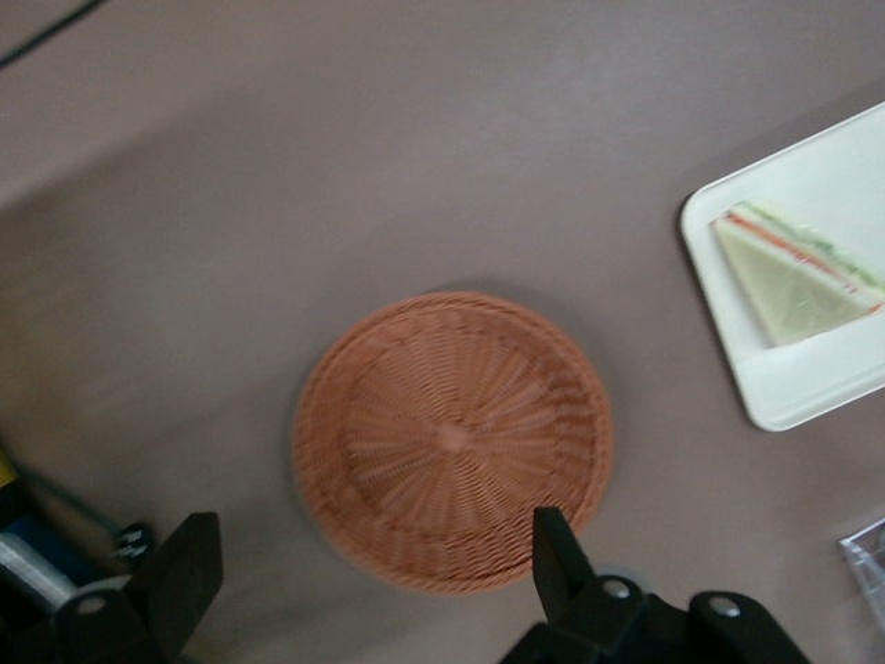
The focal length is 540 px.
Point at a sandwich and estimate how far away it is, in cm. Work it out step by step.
Location: (804, 284)
Edges: (776, 211), (833, 326)
Span in pixels = sqrt((833 - 776)**2 + (326 - 211)**2) = 128 px
Real span ~ 13.1 cm
Depth = focal length * real span / span in pixels = 540 * 13.1 / 128 = 55.3 cm
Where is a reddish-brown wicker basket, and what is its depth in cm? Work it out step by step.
Location: (452, 415)
Edges: (334, 540), (569, 339)
Span in pixels = sqrt((569 - 334)**2 + (540 - 339)**2) = 309 px
Real span ~ 28.9 cm
Depth = focal length * real span / span in pixels = 540 * 28.9 / 309 = 50.5 cm
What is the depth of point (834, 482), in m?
0.570
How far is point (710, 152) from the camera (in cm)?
50.3
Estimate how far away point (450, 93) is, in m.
0.488
